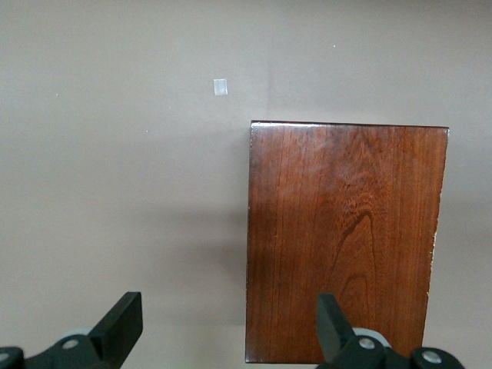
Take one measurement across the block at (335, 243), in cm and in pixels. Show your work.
Real size ≈ 25.5 cm
Edge pixels: (248, 241), (434, 247)
Size in pixels = √((434 - 248)² + (247 - 241)²) = 186 px
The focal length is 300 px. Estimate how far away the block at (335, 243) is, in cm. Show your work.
Distance from the camera = focal length × real size / size in pixels = 300 × 25.5 / 186 = 41.1 cm
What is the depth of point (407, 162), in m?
0.387
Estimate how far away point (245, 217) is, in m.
0.607
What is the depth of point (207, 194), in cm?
59.9
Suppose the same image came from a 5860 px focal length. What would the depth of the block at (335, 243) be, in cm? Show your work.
Distance from the camera = focal length × real size / size in pixels = 5860 × 25.5 / 186 = 803.4 cm
